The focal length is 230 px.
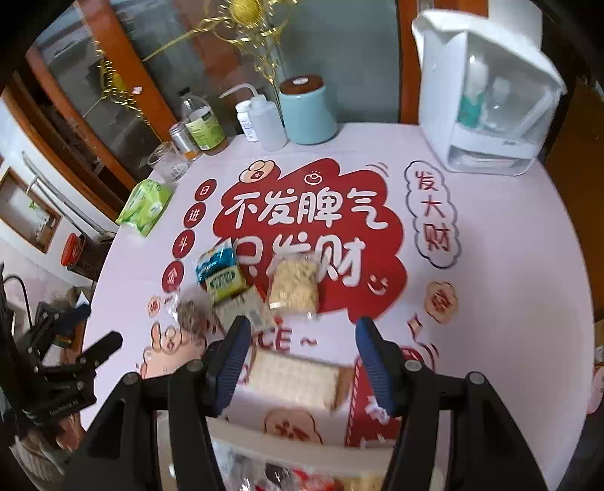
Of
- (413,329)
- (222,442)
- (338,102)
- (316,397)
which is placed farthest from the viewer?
(338,102)

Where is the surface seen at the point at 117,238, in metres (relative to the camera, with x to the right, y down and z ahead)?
(-0.502, -0.059, 0.475)

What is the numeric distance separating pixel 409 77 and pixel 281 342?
0.557 m

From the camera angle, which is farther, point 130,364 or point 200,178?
point 200,178

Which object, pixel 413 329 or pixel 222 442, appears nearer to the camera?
pixel 222 442

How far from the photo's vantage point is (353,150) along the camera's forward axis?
414 mm

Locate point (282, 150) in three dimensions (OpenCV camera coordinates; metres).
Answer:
(-0.043, -0.237, 0.456)

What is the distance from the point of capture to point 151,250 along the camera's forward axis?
0.415 m

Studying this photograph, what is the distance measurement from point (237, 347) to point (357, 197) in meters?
0.327

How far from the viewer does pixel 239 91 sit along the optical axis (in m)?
0.439

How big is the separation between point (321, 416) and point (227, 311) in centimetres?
18.8

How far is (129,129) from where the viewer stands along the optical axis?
547mm

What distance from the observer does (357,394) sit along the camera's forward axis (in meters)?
0.238

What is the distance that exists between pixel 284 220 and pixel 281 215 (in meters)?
0.014

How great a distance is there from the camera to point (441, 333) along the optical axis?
0.245 metres

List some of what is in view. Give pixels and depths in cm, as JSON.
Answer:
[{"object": "pale bag", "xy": [295, 286], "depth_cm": 28.4}, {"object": "flat beige wafer pack", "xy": [295, 377], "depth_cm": 25.0}]

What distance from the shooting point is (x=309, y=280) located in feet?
0.942

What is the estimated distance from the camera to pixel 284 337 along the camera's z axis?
288 mm
